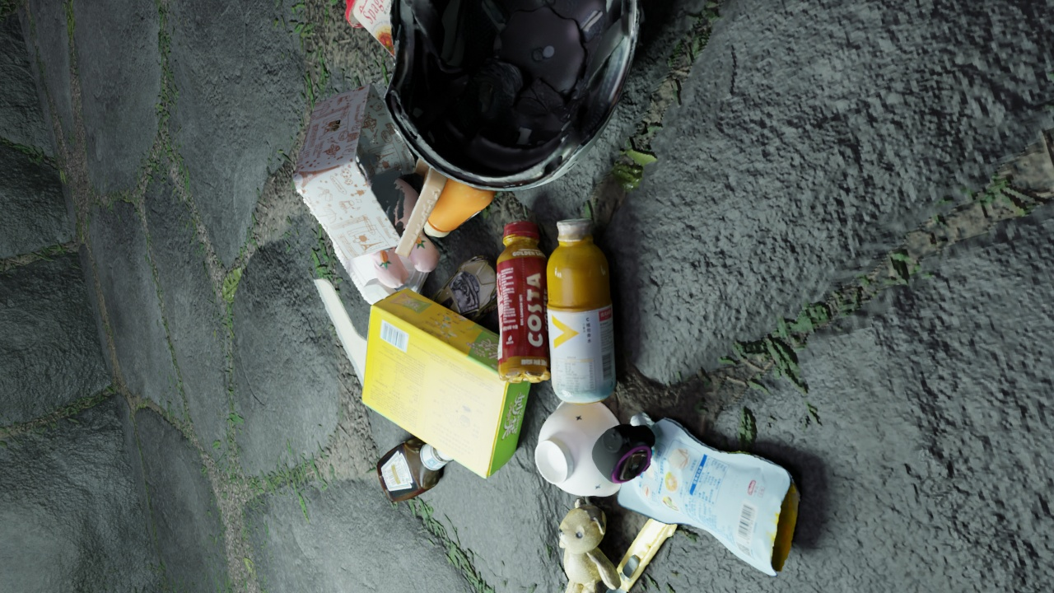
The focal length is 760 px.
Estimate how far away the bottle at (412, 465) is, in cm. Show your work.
Edge pixels: (388, 497), (449, 459)
Actual span ≈ 10.4 cm
Span in pixels = √((449 - 388)² + (497 - 459)²) = 72 px
Depth = focal length · actual span / span in pixels = 760 · 10.4 / 72 = 109.8 cm
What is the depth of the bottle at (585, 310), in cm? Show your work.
Edge pixels: (573, 219), (585, 404)
Actual span ≈ 19.3 cm
Span in pixels = √((585 - 573)² + (404 - 219)²) = 185 px
Depth = focal length · actual span / span in pixels = 760 · 19.3 / 185 = 79.3 cm
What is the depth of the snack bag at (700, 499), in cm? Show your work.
Edge pixels: (630, 424), (798, 503)
Actual span ≈ 17.9 cm
Span in pixels = √((798 - 630)² + (503 - 424)²) = 186 px
Depth = focal length · actual span / span in pixels = 760 · 17.9 / 186 = 73.1 cm
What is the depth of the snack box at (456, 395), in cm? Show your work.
Edge pixels: (367, 336), (522, 424)
Actual span ≈ 22.1 cm
Span in pixels = √((522 - 367)² + (424 - 336)²) = 178 px
Depth = focal length · actual span / span in pixels = 760 · 22.1 / 178 = 94.4 cm
